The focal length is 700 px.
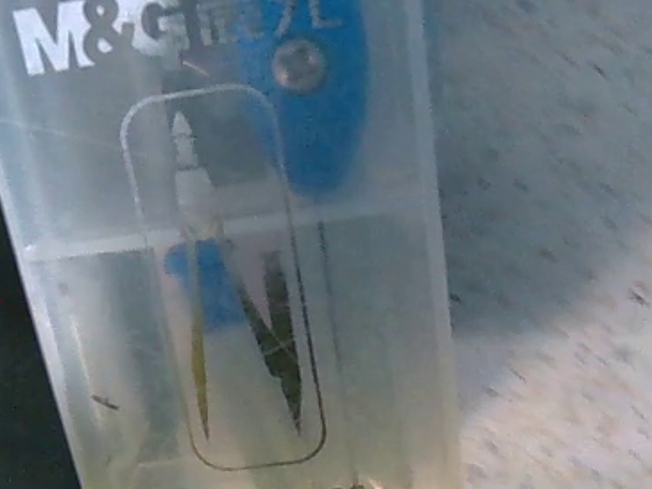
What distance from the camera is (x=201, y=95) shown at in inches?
2.96

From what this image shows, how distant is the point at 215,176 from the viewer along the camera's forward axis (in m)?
0.078

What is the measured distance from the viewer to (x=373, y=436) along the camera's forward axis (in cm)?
7.9

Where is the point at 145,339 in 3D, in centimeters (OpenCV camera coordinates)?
(-2.1, 1.1, 8.0)

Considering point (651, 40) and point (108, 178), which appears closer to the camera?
point (108, 178)

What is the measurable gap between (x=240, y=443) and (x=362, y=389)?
0.015 metres

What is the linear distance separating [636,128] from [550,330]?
4.9 cm

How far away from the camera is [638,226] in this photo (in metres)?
0.160

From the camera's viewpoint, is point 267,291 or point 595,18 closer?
point 267,291

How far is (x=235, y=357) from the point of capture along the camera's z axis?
0.080 meters

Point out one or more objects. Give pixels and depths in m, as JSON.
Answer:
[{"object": "compass case", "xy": [228, 233], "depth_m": 0.079}, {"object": "speckled table", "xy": [649, 197], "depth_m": 0.159}]

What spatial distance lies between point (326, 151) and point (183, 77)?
17mm

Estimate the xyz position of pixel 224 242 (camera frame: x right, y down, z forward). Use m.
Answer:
(-0.012, 0.000, 0.080)

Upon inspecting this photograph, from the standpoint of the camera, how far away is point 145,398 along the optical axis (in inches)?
3.10

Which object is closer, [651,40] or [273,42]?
[273,42]

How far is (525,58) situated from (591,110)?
0.019 m

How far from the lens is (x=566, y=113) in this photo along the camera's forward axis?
0.536ft

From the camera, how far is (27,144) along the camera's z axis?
7.6 centimetres
